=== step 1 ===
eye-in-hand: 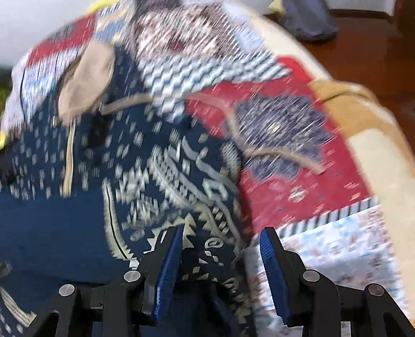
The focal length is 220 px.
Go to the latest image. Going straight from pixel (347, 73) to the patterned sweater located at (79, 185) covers 116.9 cm.
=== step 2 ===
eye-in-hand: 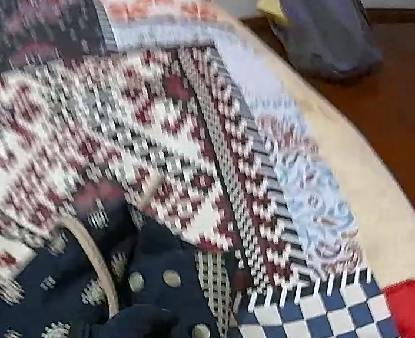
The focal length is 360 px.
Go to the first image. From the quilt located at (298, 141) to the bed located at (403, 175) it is 11.7 cm.
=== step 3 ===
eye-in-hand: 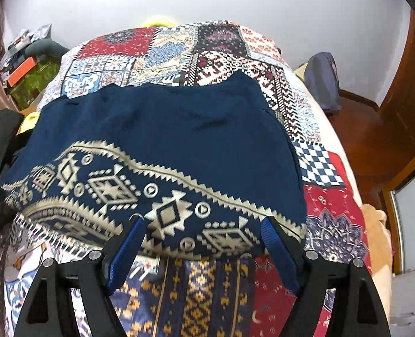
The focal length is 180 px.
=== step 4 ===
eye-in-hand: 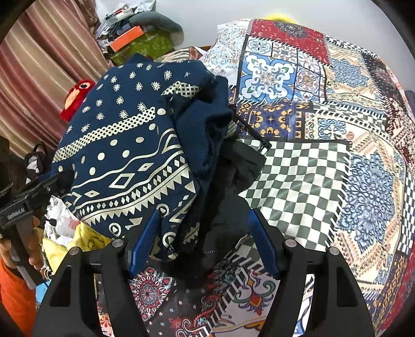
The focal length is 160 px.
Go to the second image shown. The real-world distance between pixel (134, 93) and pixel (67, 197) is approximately 9.5 cm.
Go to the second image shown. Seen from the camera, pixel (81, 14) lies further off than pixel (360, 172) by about 5.5 cm.
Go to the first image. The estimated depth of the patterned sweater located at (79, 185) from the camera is 23.5 cm.
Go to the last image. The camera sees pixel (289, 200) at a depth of 18.2 cm.
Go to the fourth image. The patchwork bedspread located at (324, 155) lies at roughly 18.1 cm from the camera.
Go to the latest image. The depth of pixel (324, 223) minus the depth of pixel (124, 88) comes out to -2.2 cm.
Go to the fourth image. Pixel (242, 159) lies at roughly 21.2 cm from the camera.
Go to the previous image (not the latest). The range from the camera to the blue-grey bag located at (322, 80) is 92.8 cm.
